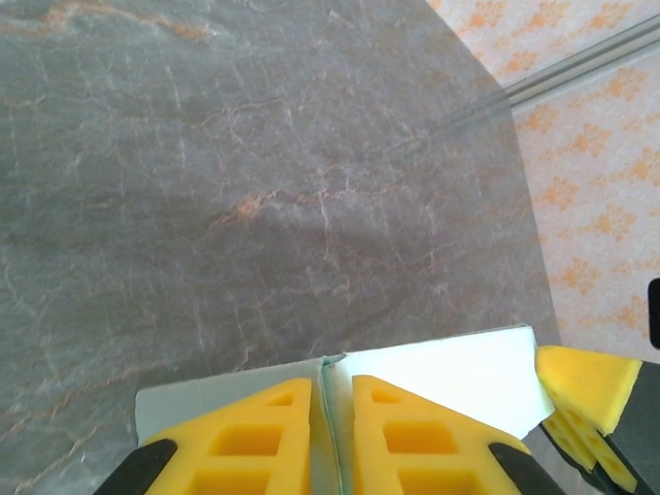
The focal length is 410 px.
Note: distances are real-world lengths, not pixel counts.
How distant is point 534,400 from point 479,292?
24.9cm

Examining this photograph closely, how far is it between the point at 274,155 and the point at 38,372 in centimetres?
15.9

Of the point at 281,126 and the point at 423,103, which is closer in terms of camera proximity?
the point at 281,126

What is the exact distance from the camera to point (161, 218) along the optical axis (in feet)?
0.590

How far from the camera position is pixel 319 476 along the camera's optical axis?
0.084 meters

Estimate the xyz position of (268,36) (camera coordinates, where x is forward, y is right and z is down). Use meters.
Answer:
(0.263, -0.037, -0.138)

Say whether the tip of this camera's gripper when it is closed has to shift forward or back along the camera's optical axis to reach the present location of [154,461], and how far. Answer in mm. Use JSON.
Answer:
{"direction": "back", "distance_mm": 35}

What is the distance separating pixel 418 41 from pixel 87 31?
373 mm

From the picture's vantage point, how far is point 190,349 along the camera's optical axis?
0.176m

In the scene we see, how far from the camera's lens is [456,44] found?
0.552m

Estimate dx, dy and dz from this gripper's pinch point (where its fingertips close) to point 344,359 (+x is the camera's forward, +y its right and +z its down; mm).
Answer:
(3, 4, -8)

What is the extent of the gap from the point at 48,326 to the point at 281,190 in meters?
0.136

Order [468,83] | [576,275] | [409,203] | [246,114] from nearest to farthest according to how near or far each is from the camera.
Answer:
1. [246,114]
2. [409,203]
3. [468,83]
4. [576,275]

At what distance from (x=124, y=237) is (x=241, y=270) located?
5.9 cm

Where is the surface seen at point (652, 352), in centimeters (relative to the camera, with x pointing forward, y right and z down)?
(53.9, 43.9, 13.9)

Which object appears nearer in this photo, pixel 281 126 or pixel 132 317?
pixel 132 317

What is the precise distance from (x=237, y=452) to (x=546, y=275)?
64.5 cm

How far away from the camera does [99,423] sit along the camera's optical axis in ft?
0.472

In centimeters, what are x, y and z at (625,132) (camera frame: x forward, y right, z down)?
(61.1, 45.7, -17.6)

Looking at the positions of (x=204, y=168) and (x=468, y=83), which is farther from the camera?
(x=468, y=83)

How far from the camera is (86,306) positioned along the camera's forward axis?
149mm

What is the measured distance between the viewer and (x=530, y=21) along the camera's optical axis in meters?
0.584

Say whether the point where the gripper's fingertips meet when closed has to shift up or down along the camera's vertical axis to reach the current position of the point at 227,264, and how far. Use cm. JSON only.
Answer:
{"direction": "up", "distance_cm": 2.7}

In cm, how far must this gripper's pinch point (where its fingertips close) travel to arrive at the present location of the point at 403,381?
2.8

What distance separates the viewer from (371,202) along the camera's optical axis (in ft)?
1.004

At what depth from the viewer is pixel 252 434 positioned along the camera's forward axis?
72 mm

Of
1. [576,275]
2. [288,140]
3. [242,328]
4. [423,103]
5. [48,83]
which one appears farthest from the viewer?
[576,275]
